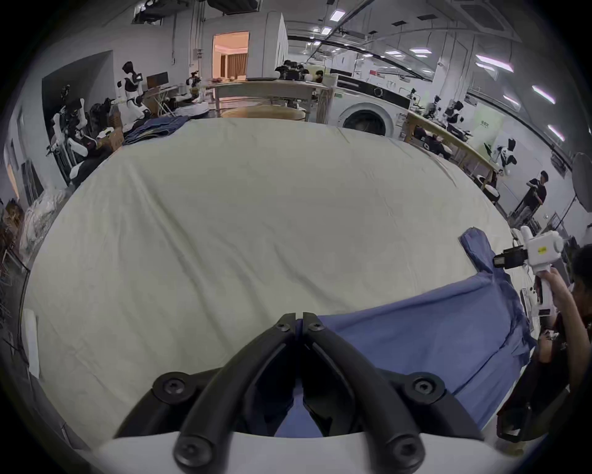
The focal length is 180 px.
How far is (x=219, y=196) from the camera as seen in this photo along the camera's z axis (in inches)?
11.18

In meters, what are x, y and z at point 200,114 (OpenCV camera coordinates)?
(-1.834, -2.350, 2.504)

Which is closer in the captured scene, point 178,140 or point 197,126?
point 178,140

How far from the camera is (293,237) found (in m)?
0.249

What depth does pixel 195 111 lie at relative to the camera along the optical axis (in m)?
2.356

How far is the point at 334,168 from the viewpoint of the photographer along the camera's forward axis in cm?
39.9

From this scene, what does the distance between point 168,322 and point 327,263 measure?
0.210m

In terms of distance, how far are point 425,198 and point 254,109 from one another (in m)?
1.630

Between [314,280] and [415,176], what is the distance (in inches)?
20.31

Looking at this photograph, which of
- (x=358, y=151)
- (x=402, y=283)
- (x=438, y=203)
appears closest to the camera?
(x=402, y=283)

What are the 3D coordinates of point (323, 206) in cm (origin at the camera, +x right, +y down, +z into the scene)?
(4.7, -5.4, 29.9)

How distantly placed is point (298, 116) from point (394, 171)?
45.99 inches

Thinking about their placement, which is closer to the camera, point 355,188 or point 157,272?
point 157,272

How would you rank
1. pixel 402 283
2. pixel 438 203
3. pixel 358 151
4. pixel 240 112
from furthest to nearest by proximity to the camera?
1. pixel 240 112
2. pixel 358 151
3. pixel 438 203
4. pixel 402 283

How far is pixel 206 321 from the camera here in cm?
16.0

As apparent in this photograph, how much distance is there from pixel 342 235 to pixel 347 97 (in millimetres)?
1141

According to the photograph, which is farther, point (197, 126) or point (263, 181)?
point (197, 126)

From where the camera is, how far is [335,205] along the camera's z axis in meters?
0.306

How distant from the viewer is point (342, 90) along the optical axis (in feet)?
2.795

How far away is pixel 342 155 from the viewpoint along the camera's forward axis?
18.02 inches

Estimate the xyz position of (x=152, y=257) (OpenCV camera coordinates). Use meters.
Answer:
(-0.202, 0.028, 0.192)

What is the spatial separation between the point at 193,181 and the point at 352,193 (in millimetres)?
324

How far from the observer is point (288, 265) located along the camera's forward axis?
0.220 metres
